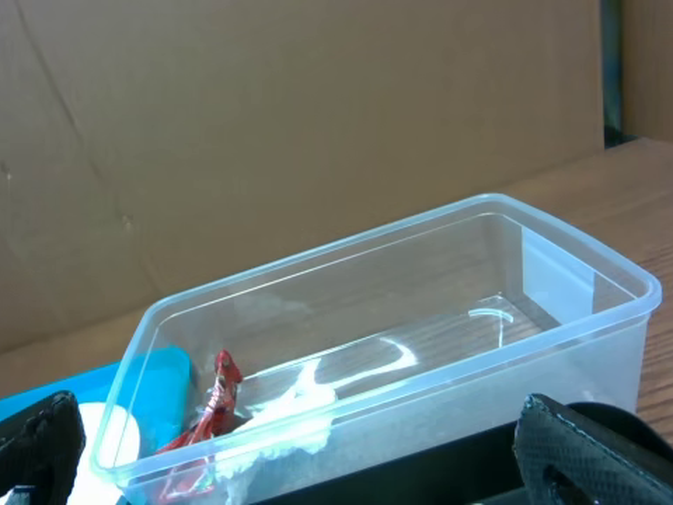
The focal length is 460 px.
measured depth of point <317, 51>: 54.9 cm
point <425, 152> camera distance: 63.1 cm
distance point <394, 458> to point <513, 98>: 52.9 cm
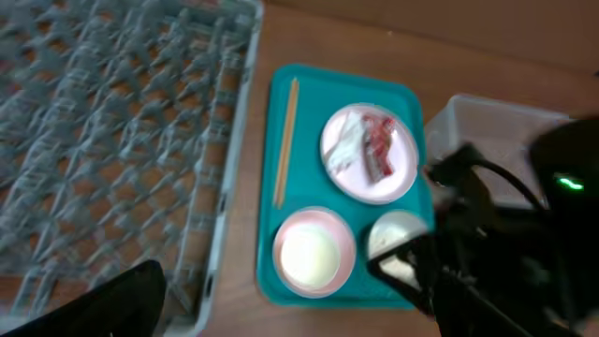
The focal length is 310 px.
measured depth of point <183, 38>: 49.4 cm
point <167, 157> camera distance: 44.6 cm
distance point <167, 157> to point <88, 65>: 17.8 cm
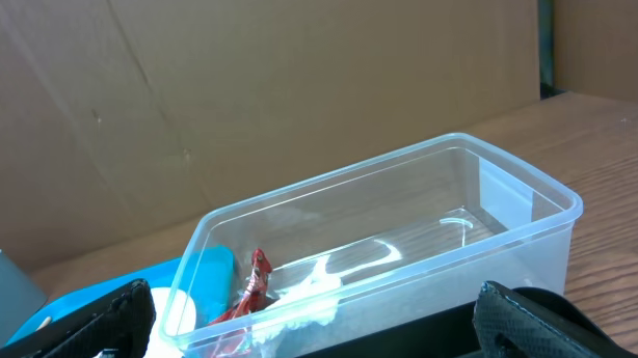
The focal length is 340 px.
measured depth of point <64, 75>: 50.9 cm
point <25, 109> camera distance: 51.8 cm
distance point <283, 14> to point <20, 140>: 47.5 cm
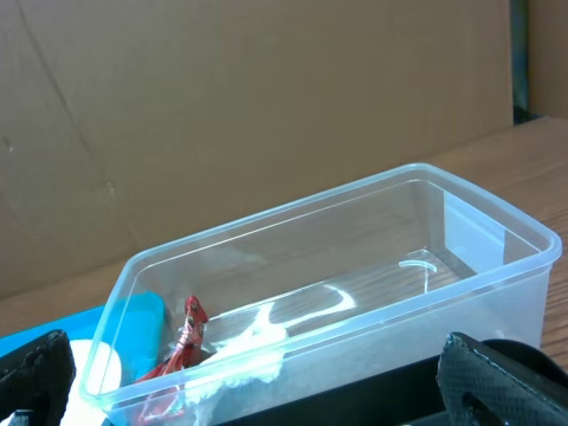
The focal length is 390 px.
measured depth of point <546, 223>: 42.5 cm
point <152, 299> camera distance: 38.3 cm
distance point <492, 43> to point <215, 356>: 62.1 cm
